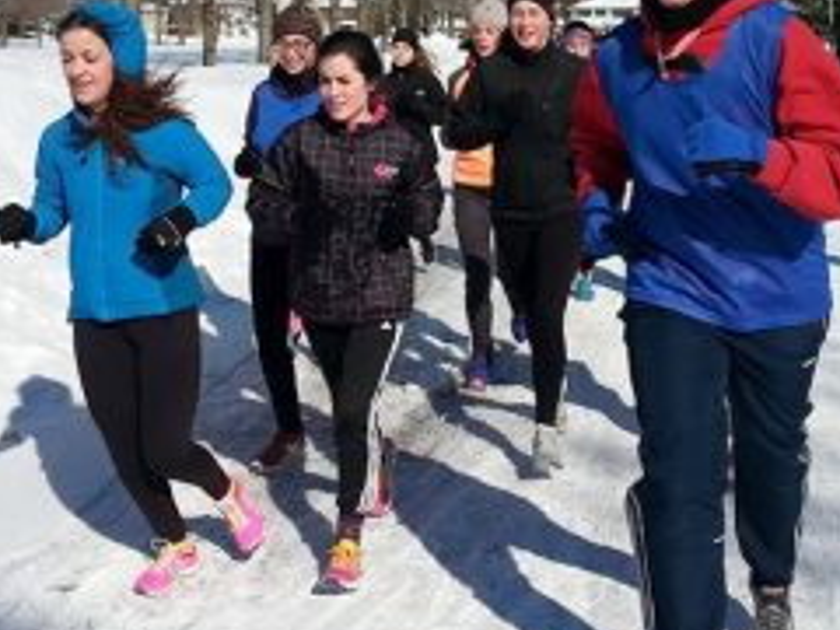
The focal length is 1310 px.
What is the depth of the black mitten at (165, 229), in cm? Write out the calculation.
Endpoints: (142, 229), (195, 229)
True span ≈ 16.4 cm
Span in the image = 195 − 142 = 53 px
Depth = focal length × true span ÷ span in the image = 1310 × 16.4 ÷ 53 = 405.4 cm
